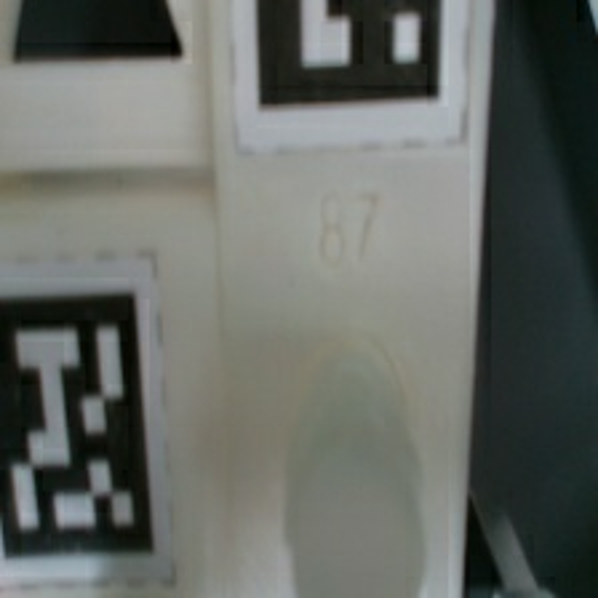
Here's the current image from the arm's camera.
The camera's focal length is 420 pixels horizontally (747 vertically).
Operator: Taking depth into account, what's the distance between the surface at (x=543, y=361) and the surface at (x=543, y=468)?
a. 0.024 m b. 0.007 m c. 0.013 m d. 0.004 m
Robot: a
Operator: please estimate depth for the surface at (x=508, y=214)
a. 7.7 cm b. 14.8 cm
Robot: b
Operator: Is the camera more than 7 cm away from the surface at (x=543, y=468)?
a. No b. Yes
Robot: b
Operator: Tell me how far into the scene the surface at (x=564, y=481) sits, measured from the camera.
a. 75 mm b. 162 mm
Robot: b
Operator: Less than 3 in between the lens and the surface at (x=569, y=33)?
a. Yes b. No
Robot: b
